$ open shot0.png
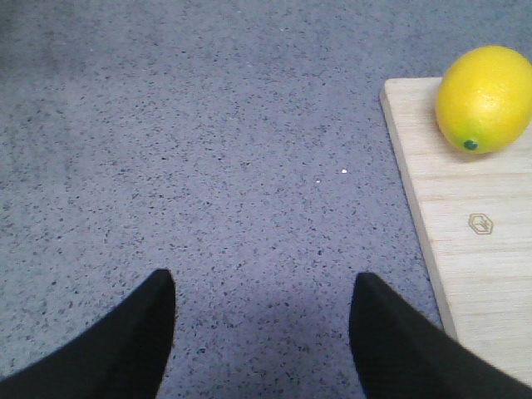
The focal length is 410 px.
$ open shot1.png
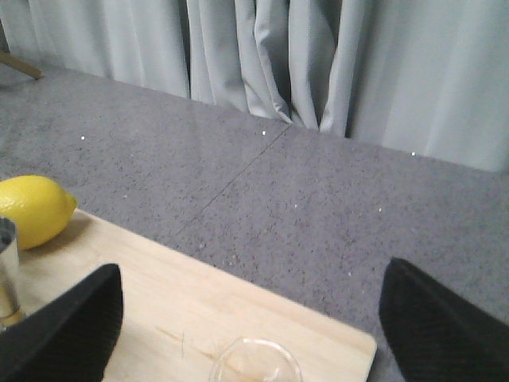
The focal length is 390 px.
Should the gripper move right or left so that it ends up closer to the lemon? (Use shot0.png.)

Right.

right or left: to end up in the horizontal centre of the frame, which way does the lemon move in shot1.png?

Right.

